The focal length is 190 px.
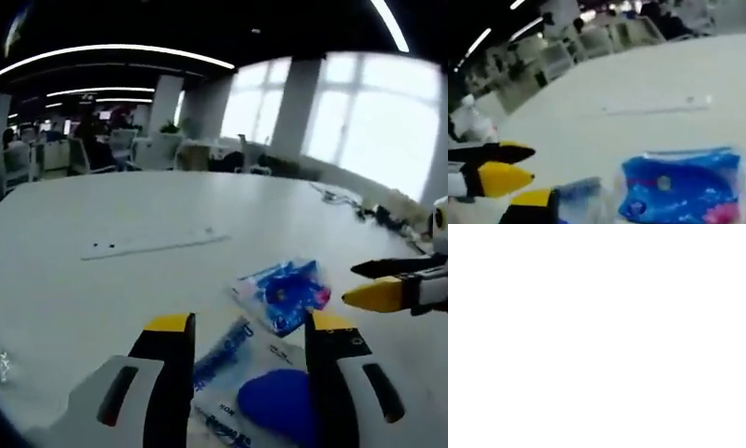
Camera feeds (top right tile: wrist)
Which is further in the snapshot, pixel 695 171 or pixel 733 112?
pixel 733 112

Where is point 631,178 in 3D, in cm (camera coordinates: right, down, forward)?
(3.6, 7.4, 20.6)

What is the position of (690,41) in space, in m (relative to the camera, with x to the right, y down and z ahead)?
(0.389, -0.307, 0.726)

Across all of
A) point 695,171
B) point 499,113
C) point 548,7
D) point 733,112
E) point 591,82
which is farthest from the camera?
point 548,7

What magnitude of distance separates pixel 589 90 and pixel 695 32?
1751mm

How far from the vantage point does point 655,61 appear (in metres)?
0.64

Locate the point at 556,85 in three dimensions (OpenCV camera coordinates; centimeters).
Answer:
(-19.2, -12.3, 89.5)

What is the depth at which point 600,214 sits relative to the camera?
0.20 m

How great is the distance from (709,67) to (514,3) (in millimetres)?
5527

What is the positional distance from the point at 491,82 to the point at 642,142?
228.19 inches

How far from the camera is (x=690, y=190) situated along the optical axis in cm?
17.4

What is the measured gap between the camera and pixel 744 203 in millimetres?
139

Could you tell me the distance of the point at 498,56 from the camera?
5.13m

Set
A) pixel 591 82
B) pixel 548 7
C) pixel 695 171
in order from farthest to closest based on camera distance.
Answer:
pixel 548 7, pixel 591 82, pixel 695 171

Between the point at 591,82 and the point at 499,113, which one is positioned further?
the point at 499,113

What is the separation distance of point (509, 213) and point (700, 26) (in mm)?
2688

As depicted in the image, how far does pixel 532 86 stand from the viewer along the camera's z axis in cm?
500.6

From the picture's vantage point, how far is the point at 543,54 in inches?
117.75

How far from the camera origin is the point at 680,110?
328mm

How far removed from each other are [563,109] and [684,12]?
95.26 inches

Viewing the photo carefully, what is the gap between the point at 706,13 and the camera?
2.13 meters

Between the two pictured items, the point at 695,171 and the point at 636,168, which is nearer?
the point at 695,171

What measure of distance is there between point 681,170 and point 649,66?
18.97 inches
